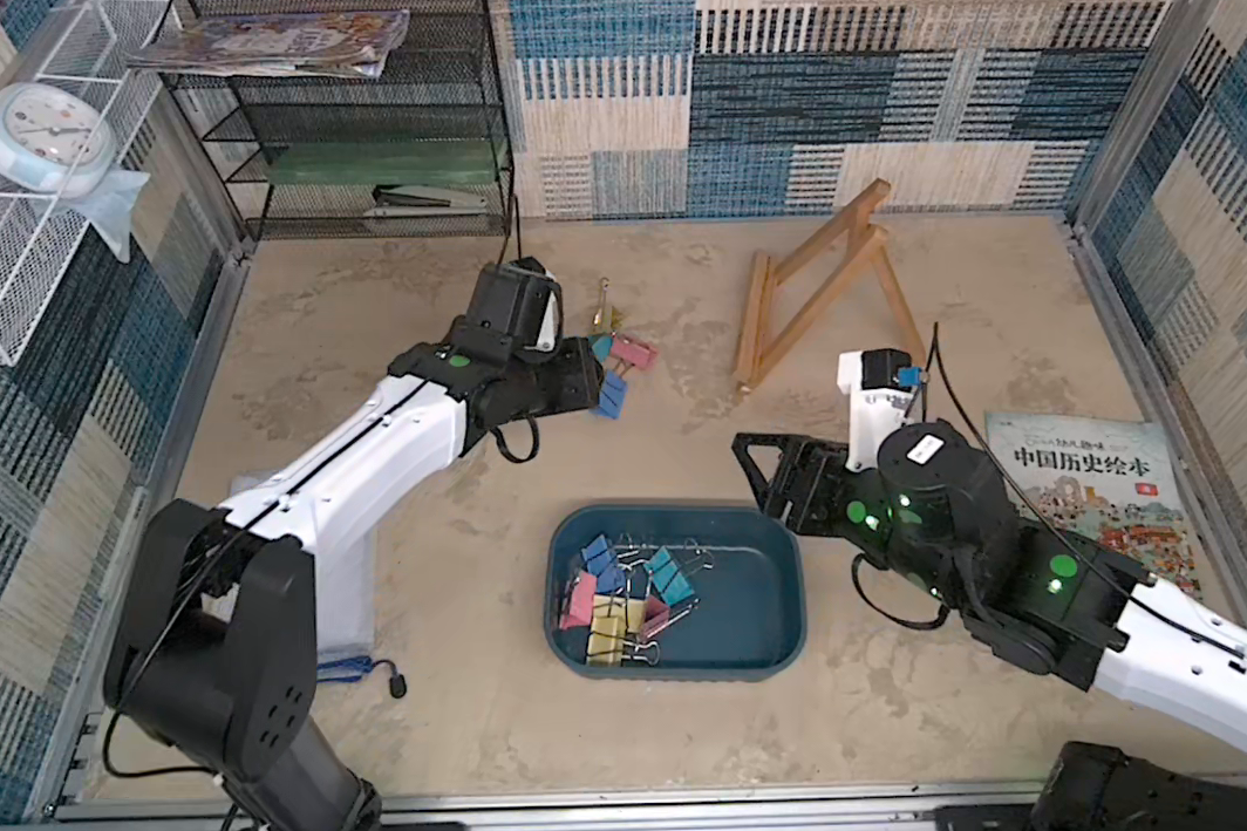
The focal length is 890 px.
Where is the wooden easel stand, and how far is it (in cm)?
(753, 356), 102.6 cm
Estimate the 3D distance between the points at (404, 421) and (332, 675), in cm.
40.6
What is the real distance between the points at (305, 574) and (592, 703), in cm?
47.2
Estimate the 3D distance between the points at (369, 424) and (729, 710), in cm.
47.5
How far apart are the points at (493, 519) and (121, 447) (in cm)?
42.8
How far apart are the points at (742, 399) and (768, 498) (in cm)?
39.8
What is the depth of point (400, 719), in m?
0.836
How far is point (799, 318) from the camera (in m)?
0.973
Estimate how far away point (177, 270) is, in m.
1.127
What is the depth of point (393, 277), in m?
1.167
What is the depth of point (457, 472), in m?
0.994
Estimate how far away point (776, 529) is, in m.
0.877
